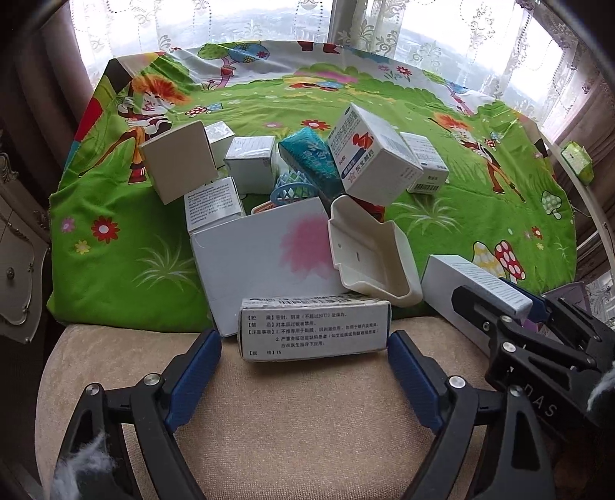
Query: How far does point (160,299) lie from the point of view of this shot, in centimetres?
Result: Approx. 16.0 cm.
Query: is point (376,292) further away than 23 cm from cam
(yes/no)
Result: No.
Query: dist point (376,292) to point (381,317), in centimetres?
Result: Approx. 2.2 cm.
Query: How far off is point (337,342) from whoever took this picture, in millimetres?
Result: Approx. 105 mm.
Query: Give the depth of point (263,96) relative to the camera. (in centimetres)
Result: Approx. 32.4 cm.
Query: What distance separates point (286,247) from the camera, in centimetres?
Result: Approx. 14.1 cm.
